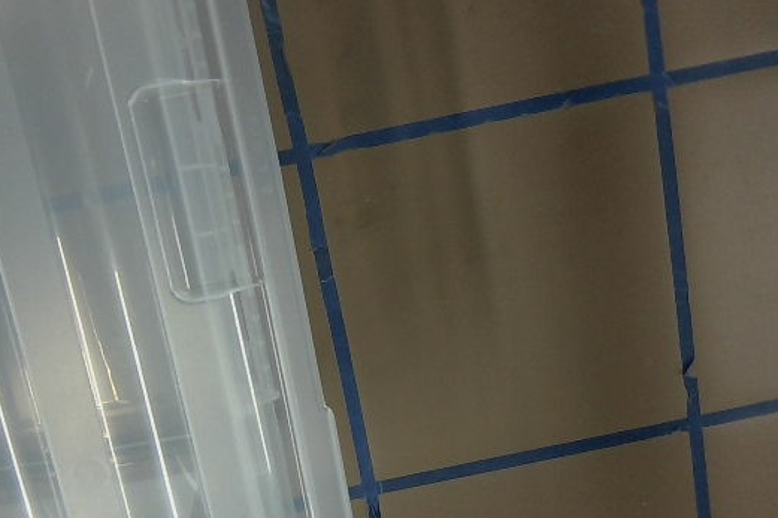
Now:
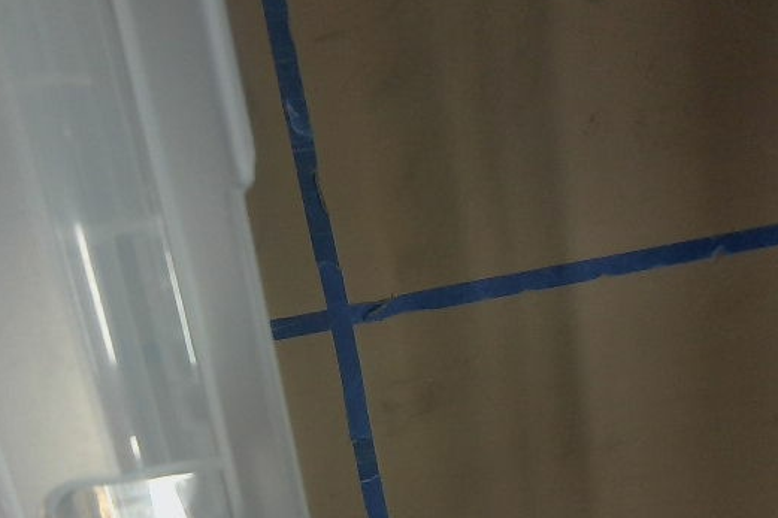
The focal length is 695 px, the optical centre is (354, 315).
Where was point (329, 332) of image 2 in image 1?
[294, 165]
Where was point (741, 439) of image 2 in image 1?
[597, 247]
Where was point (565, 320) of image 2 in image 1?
[462, 155]
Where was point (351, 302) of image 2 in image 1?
[310, 142]
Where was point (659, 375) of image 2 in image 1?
[532, 197]
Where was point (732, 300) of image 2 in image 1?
[580, 139]
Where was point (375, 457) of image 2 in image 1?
[330, 262]
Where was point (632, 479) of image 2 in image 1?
[519, 279]
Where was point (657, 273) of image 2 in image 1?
[525, 120]
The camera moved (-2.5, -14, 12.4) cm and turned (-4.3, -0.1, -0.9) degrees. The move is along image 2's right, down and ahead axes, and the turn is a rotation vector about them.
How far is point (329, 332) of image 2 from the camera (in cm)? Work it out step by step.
Same point in image 1: (294, 165)
Lens distortion: small
Corrected for the turn = (294, 165) rotated by (4.3, 0.1, 0.9) degrees = (297, 108)
Parallax in y = 108 − 332 = -224 px
Pixels from centre = 108 − 315 = -207 px
Depth = (focal length × move down − pixels from centre × move ahead) ÷ parallax = (695 × (-14) − (-207) × 12.4) ÷ (-224) = (-9730 − (-2566.8)) ÷ (-224) = -7163.2 ÷ (-224) = 32.0 cm
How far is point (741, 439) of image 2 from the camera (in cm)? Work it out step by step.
Same point in image 1: (597, 247)
Lens distortion: small
Corrected for the turn = (597, 247) rotated by (4.3, 0.1, 0.9) degrees = (602, 198)
Parallax in y = 198 − 439 = -241 px
Pixels from centre = 198 − 315 = -117 px
Depth = (focal length × move down − pixels from centre × move ahead) ÷ parallax = (695 × (-14) − (-117) × 12.4) ÷ (-241) = (-9730 − (-1450.8)) ÷ (-241) = -8279.2 ÷ (-241) = 34.4 cm
